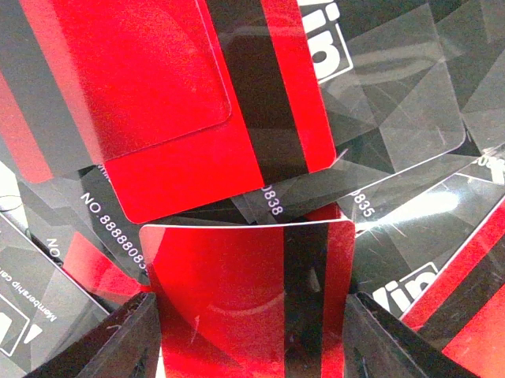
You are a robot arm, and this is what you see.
With x increasing to the right across the image, is the x-coordinate of the red credit card at column 252, row 295 greater than that of the glossy red card at column 95, row 72? Yes
A curtain drawn sideways across the camera's view hides the red credit card at column 252, row 295 sooner than the glossy red card at column 95, row 72. Was it drawn from the left or right? Right
If the image is revealed gradually from the bottom up, which of the glossy red card at column 95, row 72 or the red credit card at column 252, row 295 appears last? The glossy red card
